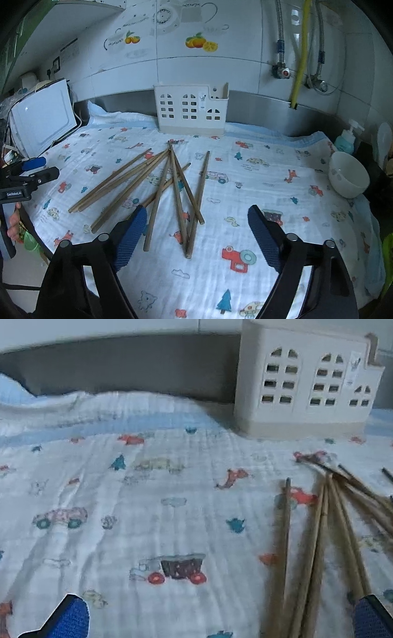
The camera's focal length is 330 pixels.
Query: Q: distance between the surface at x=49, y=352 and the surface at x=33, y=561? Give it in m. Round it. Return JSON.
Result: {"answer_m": 0.30}
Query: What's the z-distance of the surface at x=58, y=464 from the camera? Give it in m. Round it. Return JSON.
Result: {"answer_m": 0.34}
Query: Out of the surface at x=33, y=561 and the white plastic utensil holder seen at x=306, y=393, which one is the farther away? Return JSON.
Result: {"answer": "white plastic utensil holder seen at x=306, y=393"}
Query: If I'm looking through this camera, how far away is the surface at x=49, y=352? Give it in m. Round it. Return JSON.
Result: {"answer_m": 0.40}
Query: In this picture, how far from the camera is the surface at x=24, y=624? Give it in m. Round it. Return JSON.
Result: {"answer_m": 0.18}
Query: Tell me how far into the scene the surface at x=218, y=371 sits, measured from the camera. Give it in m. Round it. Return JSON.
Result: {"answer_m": 0.44}
